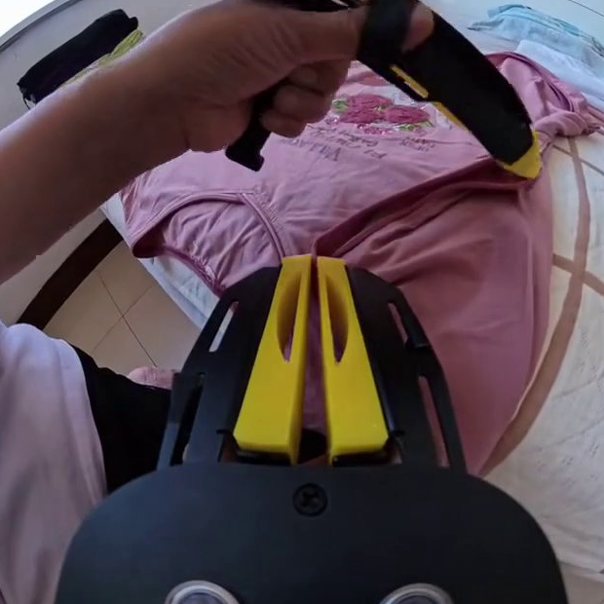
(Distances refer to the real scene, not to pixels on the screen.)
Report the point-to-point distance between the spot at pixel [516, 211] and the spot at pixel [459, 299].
11.1 cm
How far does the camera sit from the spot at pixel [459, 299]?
17.7 cm
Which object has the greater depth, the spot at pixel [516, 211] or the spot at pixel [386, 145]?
the spot at pixel [386, 145]
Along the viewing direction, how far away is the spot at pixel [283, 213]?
25.2 cm
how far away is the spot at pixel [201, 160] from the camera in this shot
33.7 cm
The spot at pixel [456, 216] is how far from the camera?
20.5 cm
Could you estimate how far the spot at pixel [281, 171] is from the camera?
28.0 cm
